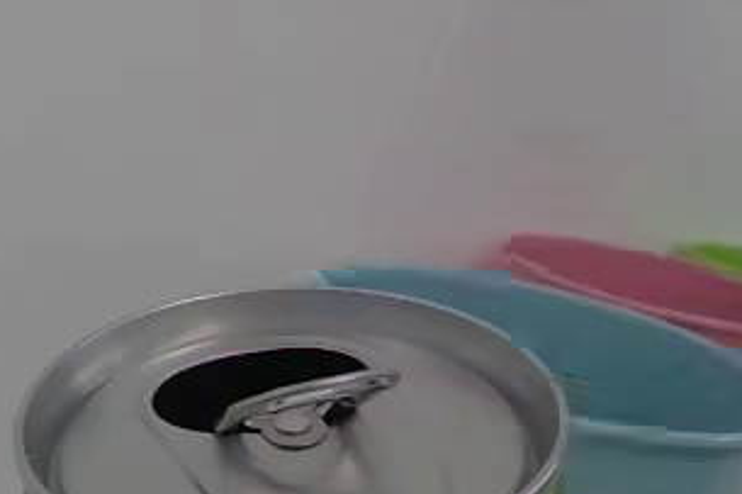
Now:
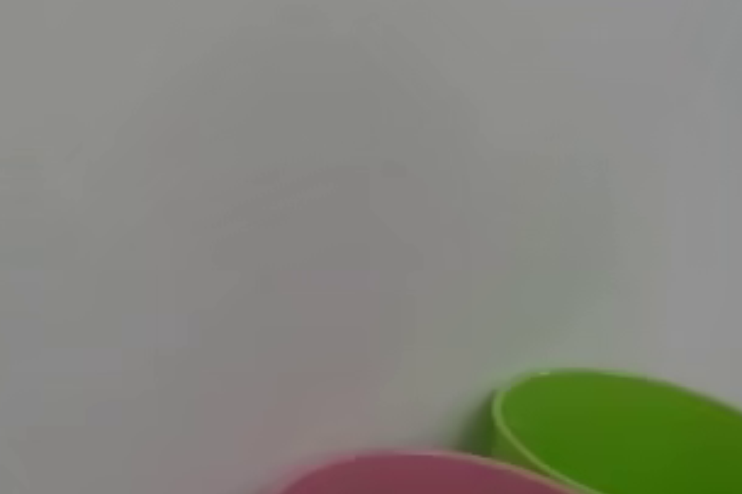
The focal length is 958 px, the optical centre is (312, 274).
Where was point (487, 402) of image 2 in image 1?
[682, 256]
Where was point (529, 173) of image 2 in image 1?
[730, 58]
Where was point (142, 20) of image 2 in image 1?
out of view
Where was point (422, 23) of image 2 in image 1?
out of view
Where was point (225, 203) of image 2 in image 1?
[499, 5]
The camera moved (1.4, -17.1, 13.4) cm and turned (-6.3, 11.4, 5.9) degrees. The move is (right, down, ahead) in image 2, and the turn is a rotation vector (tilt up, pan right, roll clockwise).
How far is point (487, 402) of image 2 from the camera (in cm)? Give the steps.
In image 1: (682, 256)
Lens distortion: small
Without the rotation = (682, 256) rotated by (6.3, -11.4, -5.9) degrees = (470, 127)
Parallax in y = 127 − 402 = -275 px
Pixels from centre = 127 − 274 = -147 px
Depth = (focal length × move down − pixels from centre × move ahead) ÷ parallax = (958 × (-17.1) − (-147) × 13.4) ÷ (-275) = (-16381.8 − (-1969.8)) ÷ (-275) = -14412 ÷ (-275) = 52.4 cm
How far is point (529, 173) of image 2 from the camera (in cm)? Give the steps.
In image 1: (730, 58)
Lens distortion: small
Without the rotation = (730, 58) rotated by (6.3, -11.4, -5.9) degrees = (500, -71)
Parallax in y = -71 − 173 = -244 px
Pixels from centre = -71 − 274 = -345 px
Depth = (focal length × move down − pixels from centre × move ahead) ÷ parallax = (958 × (-17.1) − (-345) × 13.4) ÷ (-244) = (-16381.8 − (-4623)) ÷ (-244) = -11758.8 ÷ (-244) = 48.2 cm
